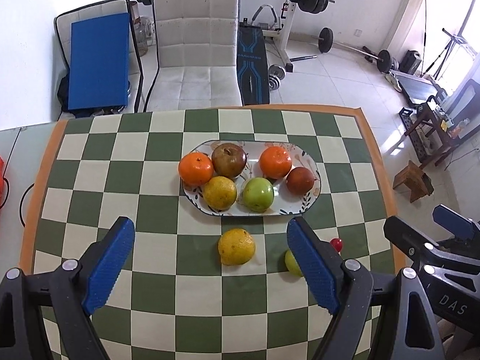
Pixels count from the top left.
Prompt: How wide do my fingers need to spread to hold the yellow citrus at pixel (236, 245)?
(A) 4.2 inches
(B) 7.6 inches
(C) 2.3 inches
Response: C

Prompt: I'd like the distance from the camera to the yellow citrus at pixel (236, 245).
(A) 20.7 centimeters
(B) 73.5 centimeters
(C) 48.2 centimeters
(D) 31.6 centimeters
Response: D

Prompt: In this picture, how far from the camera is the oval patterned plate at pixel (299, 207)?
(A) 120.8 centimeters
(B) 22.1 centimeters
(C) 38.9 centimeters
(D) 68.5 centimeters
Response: C

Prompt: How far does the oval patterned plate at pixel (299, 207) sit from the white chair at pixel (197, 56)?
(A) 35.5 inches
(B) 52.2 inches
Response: A

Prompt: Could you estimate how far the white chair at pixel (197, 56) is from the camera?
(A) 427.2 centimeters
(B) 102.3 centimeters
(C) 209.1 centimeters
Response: B

